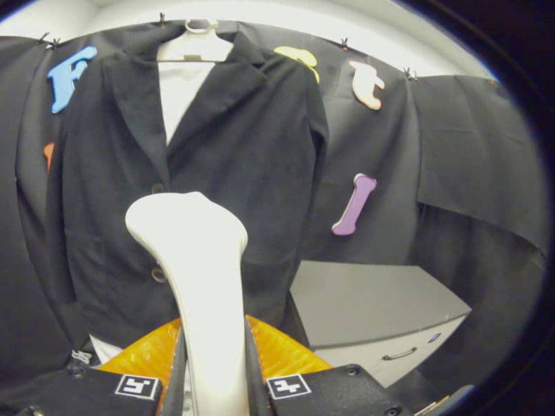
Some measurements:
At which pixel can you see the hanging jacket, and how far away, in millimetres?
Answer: column 121, row 183, 241 millimeters
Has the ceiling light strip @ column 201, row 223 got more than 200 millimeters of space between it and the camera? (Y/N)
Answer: I'd need a view that shows the ceiling light strip, and this one doesn't.
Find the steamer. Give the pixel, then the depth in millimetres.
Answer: column 198, row 267, 119 millimeters
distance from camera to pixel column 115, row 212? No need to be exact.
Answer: Around 242 millimeters.
